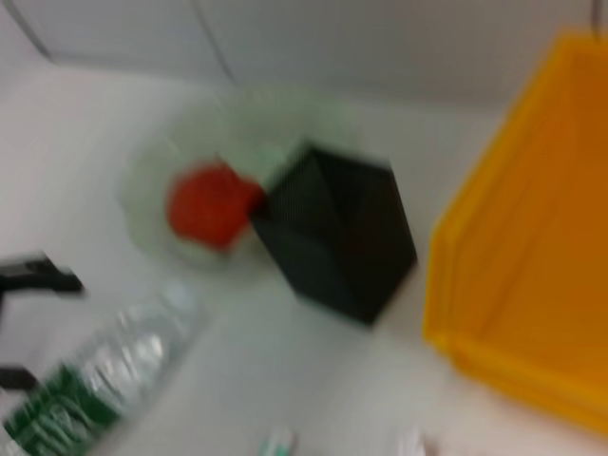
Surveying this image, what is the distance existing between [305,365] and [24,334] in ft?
0.900

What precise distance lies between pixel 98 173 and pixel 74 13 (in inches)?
10.04

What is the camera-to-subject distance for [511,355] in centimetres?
36.6

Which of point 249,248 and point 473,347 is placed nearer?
point 473,347

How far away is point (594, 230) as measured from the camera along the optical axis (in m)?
0.407

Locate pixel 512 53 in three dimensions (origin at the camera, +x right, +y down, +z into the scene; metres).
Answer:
(0.164, -0.143, 0.472)

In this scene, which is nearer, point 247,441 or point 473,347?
point 473,347

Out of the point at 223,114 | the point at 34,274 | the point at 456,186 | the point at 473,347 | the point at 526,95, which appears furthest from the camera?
the point at 223,114

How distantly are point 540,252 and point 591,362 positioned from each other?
8.8 cm

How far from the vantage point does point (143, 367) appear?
442 millimetres

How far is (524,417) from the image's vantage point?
0.340 m

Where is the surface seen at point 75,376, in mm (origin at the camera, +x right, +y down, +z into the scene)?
(-161, 101, 399)

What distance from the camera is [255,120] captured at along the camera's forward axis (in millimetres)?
576

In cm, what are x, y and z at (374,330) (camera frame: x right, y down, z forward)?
(4.6, 7.2, 40.8)

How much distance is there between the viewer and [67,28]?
800 millimetres

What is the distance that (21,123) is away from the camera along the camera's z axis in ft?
2.594

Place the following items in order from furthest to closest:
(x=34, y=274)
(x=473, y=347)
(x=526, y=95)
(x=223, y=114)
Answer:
(x=223, y=114)
(x=34, y=274)
(x=526, y=95)
(x=473, y=347)

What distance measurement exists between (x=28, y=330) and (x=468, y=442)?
39.0 centimetres

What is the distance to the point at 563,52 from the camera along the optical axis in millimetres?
385

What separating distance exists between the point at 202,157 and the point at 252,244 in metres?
0.136

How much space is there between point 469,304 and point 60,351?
1.119 ft

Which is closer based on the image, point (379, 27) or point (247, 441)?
point (247, 441)

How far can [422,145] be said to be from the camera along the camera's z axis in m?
0.519
